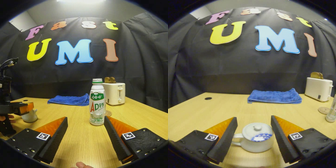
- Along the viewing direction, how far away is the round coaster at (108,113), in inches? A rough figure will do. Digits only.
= 13
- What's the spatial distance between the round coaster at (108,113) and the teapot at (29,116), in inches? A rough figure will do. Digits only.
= 15
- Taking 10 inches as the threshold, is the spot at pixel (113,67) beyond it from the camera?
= yes
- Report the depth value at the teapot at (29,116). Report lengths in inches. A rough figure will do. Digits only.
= 9
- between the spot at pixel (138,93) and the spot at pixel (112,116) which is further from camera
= spot at pixel (138,93)
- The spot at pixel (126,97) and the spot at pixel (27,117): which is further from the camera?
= spot at pixel (126,97)
